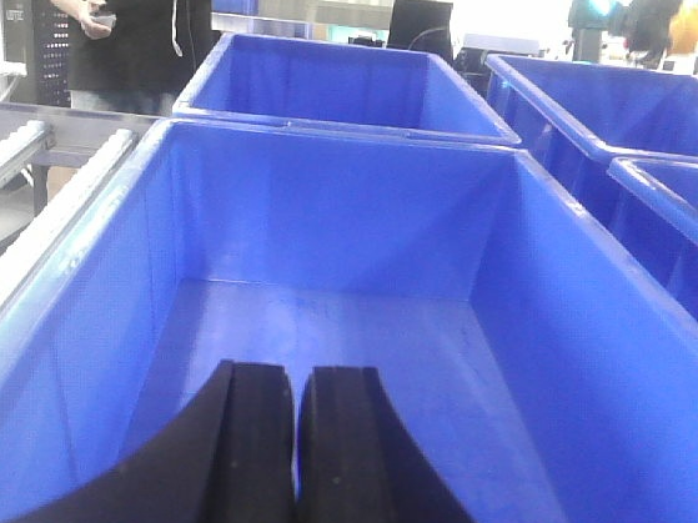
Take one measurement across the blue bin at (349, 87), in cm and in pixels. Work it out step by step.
Real size: about 33.8 cm
Edge pixels: (197, 74), (483, 100)
Apparent size = sqrt((483 - 197)^2 + (100 - 74)^2) = 287 px
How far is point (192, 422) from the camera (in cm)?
9.3
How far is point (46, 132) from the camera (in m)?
1.016
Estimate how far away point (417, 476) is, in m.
0.084
